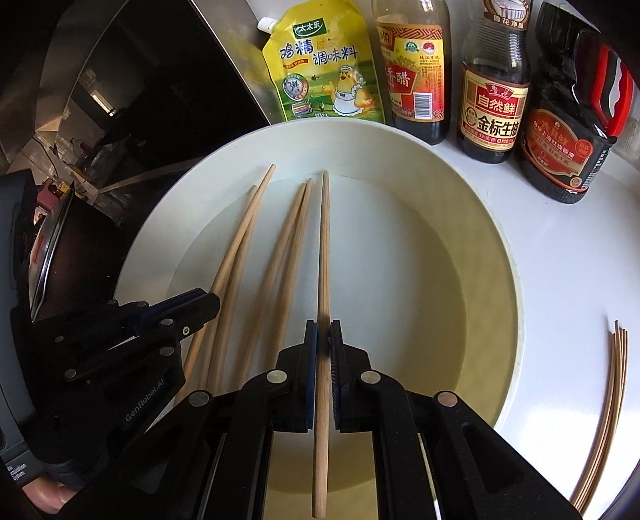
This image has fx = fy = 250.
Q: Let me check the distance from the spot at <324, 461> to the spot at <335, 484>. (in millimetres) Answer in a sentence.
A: The direct distance between the spot at <324, 461> and the spot at <335, 484> works out to 51 mm.
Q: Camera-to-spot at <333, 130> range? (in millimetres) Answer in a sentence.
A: The spot at <333, 130> has a depth from the camera of 159 mm.
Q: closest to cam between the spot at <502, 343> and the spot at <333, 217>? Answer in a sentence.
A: Looking at the spot at <502, 343> and the spot at <333, 217>, the camera sits closer to the spot at <502, 343>.
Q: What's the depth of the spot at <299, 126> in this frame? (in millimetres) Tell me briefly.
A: The spot at <299, 126> is at a depth of 166 mm.
